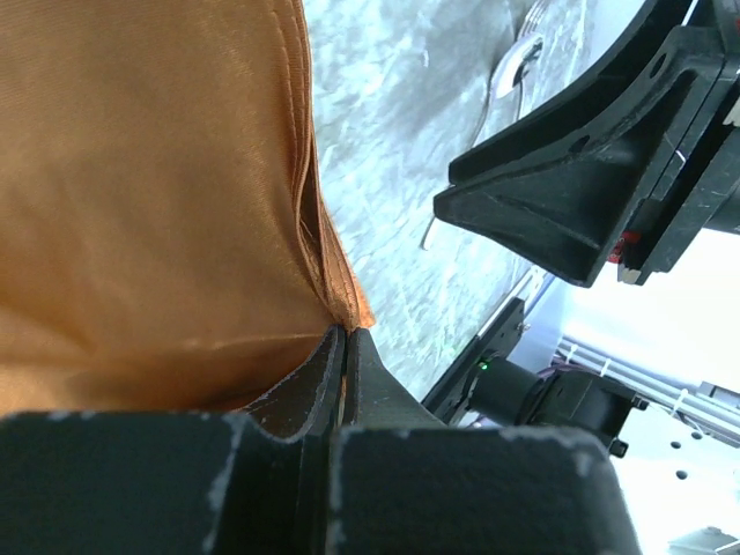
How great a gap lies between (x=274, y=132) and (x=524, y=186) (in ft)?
0.34

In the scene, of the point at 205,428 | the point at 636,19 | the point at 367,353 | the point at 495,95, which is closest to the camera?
the point at 205,428

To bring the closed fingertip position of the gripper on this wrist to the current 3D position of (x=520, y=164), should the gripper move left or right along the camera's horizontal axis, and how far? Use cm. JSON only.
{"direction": "right", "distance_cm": 6.8}

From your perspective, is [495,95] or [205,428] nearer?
[205,428]

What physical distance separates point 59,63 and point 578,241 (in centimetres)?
19.6

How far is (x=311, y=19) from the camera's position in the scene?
0.615 feet

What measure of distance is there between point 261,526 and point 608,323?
765 millimetres

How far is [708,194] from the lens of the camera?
0.15 metres

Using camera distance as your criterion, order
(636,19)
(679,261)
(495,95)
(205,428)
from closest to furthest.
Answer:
(205,428) < (636,19) < (495,95) < (679,261)

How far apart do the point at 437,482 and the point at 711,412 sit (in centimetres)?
80.0

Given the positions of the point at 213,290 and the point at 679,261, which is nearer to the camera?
the point at 213,290

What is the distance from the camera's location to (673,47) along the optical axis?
0.424ft

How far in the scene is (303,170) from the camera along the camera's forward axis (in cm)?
18.4

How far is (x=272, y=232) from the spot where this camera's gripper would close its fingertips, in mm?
63

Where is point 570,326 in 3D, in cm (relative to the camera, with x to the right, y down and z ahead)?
(34.1, 7.8, 75.9)

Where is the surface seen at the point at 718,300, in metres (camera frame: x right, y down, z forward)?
(0.437, 0.024, 0.558)

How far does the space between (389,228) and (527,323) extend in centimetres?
35.0

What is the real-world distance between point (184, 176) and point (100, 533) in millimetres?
156

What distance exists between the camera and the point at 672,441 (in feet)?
1.14

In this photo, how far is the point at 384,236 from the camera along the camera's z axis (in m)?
0.28

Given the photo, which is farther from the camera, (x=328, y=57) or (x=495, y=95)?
(x=495, y=95)

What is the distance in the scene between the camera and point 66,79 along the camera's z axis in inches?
5.15

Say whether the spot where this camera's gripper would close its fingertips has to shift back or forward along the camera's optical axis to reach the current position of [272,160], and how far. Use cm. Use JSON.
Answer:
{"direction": "forward", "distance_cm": 3.4}

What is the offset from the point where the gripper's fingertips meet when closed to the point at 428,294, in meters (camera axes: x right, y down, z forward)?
(0.052, -0.007, 0.200)

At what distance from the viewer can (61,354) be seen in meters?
0.15

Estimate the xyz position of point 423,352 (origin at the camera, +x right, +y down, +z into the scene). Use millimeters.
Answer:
(46, 60, 380)

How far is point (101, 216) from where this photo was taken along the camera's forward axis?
150 mm
